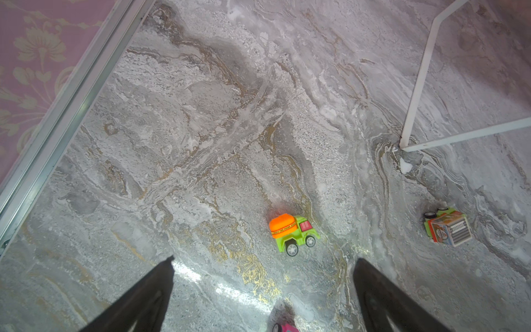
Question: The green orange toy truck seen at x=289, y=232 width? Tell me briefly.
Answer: Roughly 4 cm.

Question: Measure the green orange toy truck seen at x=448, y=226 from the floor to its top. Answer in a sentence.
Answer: I'd say 4 cm.

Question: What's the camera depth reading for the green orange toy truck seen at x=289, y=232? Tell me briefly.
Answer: 20 cm or so.

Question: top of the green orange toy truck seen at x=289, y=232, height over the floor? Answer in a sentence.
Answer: It reaches 3 cm.

